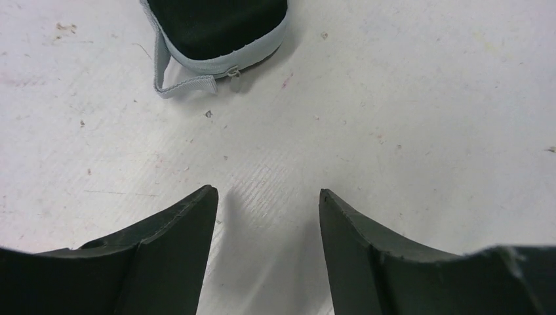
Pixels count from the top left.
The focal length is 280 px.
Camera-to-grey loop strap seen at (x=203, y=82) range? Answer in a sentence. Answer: The depth of the grey loop strap seen at (x=203, y=82) is 0.176 meters.
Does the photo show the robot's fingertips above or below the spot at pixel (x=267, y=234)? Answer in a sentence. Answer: In the photo, the robot's fingertips are above the spot at pixel (x=267, y=234).
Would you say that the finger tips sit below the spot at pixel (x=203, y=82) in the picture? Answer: Yes.
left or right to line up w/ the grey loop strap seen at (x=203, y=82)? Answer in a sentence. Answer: For alignment with the grey loop strap seen at (x=203, y=82), the direction of travel is left.
